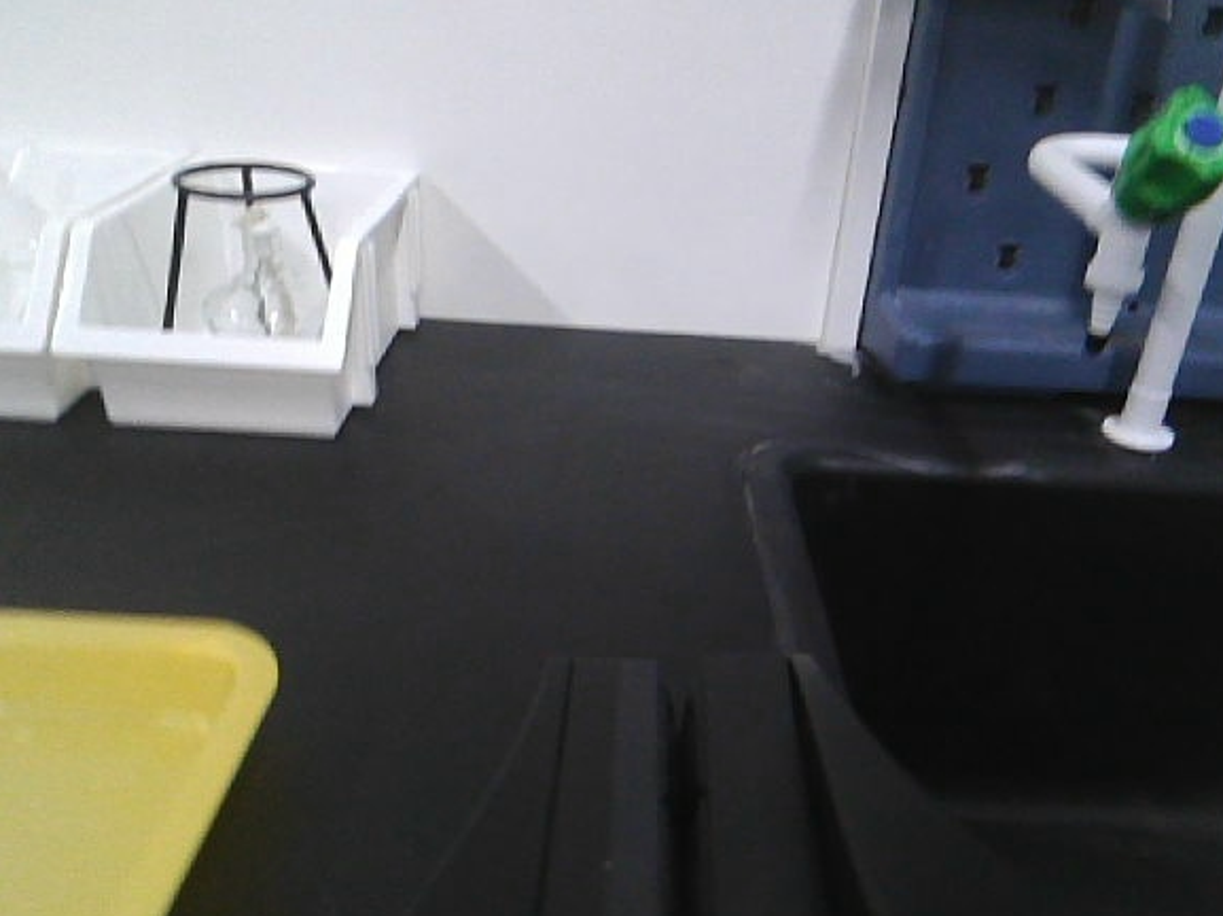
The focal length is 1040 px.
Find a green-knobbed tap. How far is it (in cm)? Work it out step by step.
Location: (1164, 210)
Endpoints: (1141, 128), (1209, 191)
Size in the image = √((1209 - 1141)² + (191 - 128)²) = 93 px
True size ≈ 3.9 cm
Depth = focal length × true size / size in the image = 1040 × 3.9 / 93 = 43.6 cm
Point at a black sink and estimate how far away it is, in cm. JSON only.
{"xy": [1056, 613], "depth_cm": 68.8}
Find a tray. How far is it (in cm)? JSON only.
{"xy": [102, 764], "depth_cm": 38.9}
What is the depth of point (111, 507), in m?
0.544
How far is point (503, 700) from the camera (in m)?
0.436
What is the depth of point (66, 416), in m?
0.626
